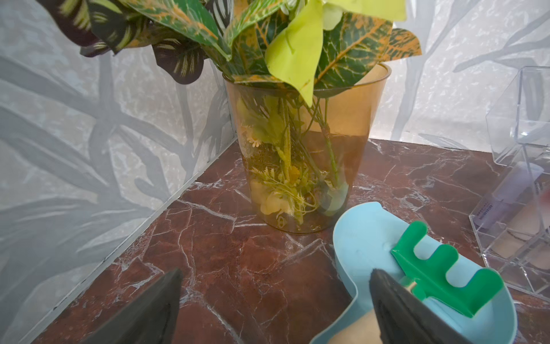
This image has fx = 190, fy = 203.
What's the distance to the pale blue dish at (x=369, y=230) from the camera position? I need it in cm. 23.7 cm
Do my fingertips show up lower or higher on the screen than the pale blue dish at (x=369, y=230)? lower
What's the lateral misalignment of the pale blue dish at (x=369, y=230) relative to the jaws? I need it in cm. 11.8 cm to the right
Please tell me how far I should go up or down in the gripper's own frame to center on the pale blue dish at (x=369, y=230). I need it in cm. 7.9 cm down
